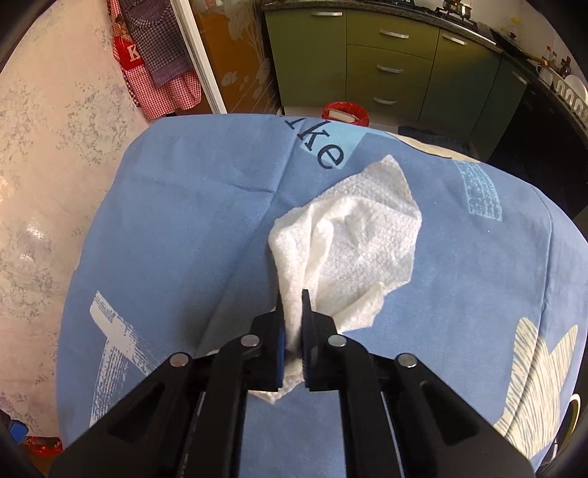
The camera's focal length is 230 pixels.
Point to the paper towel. (352, 235)
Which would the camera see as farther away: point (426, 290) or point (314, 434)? point (426, 290)
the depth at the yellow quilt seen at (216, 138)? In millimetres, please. not found
